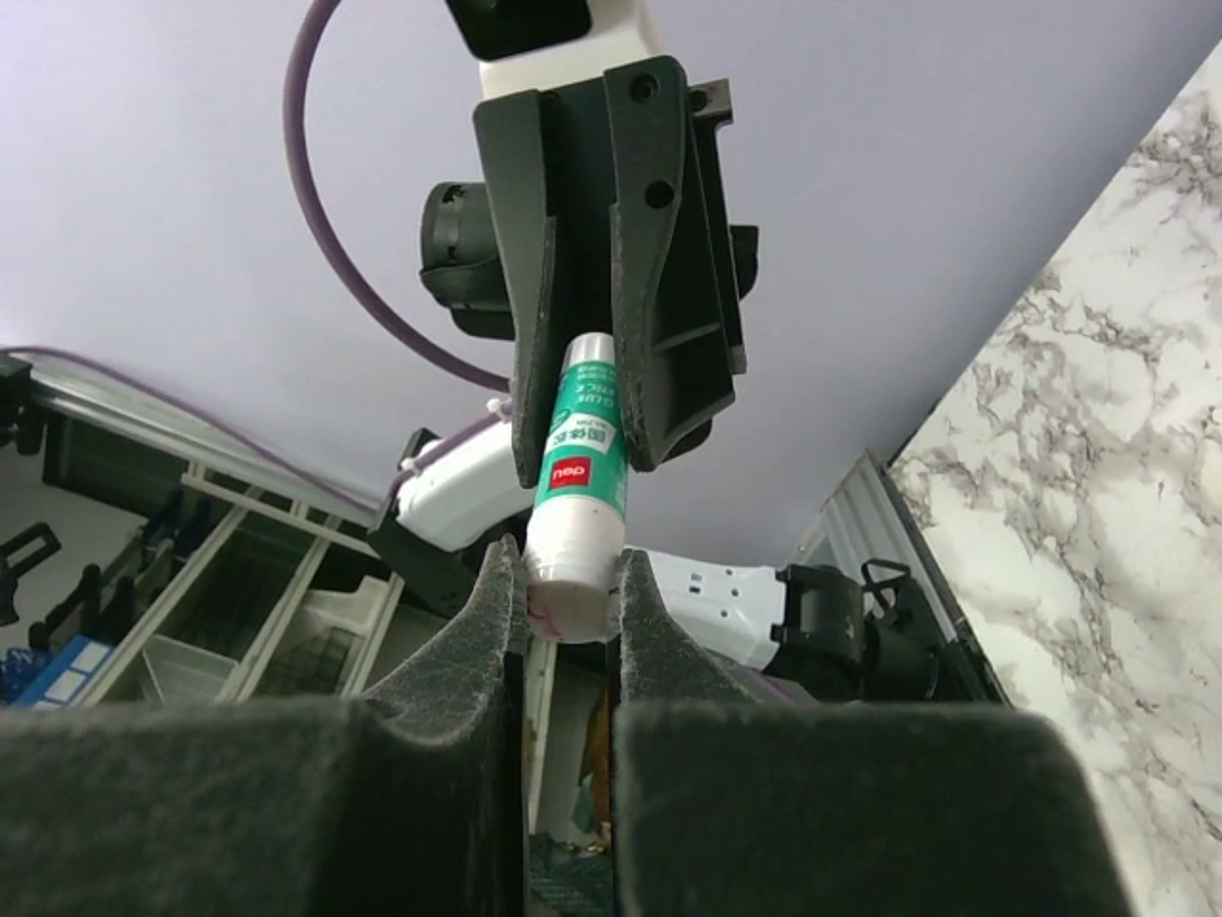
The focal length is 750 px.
Could you tell me the width of the glue stick at (575, 533)? Report lengths in cm. About 1.8 cm
How much distance separates the camera from the glue stick at (575, 533)? Report lengths in cm. About 13.9 cm
